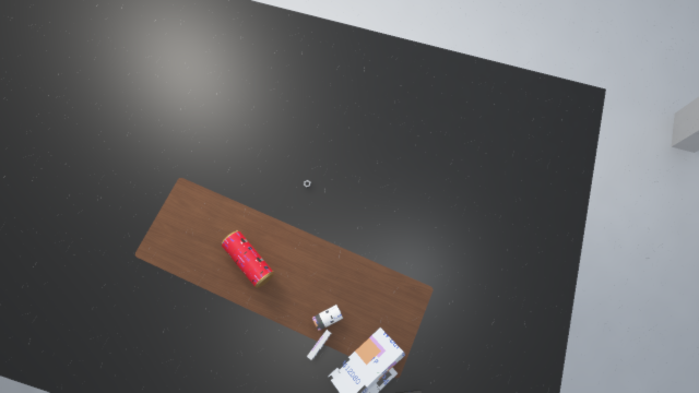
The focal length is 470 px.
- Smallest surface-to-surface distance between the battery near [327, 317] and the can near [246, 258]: 13.1 centimeters
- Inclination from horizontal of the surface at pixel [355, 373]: 37°
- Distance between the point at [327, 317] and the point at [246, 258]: 22.4 centimeters
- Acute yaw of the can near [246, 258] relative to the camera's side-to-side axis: 49°
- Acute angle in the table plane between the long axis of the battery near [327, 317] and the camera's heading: 63°
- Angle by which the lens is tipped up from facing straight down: 17°
